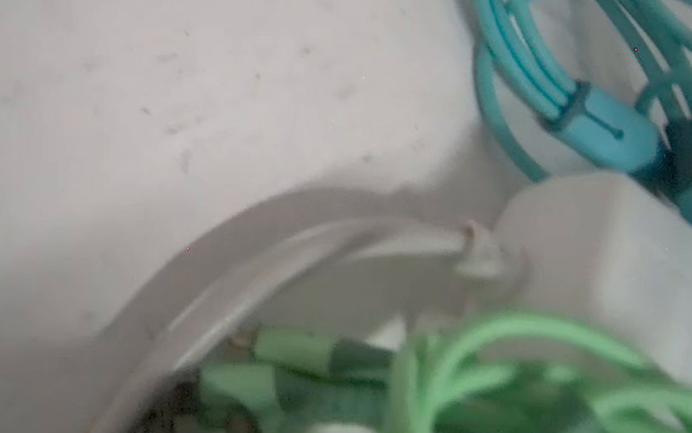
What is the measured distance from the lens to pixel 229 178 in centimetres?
11.3

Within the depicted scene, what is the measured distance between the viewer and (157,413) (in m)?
0.094

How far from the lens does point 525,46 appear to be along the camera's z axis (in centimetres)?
15.2

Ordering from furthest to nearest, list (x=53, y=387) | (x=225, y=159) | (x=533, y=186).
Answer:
(x=533, y=186)
(x=225, y=159)
(x=53, y=387)

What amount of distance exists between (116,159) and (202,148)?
0.058 ft

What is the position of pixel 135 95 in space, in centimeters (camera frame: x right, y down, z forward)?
(-4.2, -2.2, 10.5)

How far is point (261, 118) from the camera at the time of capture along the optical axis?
0.118 metres

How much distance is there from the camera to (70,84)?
9.9 centimetres

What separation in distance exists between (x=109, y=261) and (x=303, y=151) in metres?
0.046

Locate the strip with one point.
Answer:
(653, 269)

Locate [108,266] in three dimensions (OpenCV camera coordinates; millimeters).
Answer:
(-44, 9, 99)

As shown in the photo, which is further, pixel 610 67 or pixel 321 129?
pixel 610 67

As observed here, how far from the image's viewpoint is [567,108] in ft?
0.511

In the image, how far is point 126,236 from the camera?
101mm

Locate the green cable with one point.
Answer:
(524, 365)

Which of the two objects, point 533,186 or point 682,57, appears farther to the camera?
point 682,57

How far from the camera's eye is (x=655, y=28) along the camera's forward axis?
0.550 feet
